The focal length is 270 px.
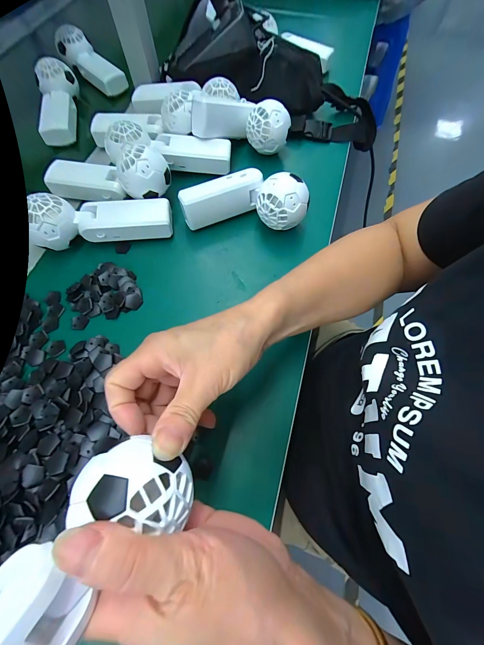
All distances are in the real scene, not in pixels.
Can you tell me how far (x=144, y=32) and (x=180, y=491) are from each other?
0.62 m

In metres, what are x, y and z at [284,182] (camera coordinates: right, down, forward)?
(0.048, -0.159, 0.304)

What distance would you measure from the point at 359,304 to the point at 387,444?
0.14 metres

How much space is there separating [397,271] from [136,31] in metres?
0.52

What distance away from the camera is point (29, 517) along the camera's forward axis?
213 millimetres

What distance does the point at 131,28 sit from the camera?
0.40 meters

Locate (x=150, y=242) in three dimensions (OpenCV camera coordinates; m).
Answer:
(-0.119, -0.104, 0.346)

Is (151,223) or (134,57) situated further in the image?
(134,57)

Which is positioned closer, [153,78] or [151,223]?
[151,223]

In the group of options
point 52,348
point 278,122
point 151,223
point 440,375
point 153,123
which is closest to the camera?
point 440,375

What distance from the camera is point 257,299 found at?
0.20 metres

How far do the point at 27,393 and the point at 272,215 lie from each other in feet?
1.05

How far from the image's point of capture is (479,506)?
0.12 metres

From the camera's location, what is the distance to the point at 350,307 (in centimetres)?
25.3

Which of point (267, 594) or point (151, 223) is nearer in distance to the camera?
point (267, 594)

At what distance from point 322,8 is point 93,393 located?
3.044 ft

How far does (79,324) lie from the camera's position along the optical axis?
0.30m

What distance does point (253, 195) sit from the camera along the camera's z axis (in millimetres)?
345

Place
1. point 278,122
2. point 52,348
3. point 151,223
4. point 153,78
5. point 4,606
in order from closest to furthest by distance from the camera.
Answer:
point 4,606, point 52,348, point 151,223, point 278,122, point 153,78

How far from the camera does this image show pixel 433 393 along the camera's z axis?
0.17m

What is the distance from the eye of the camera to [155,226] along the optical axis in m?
0.33

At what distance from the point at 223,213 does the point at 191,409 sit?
26.8cm

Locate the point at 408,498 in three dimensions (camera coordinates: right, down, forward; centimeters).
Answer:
(9.1, 9.6, 14.6)
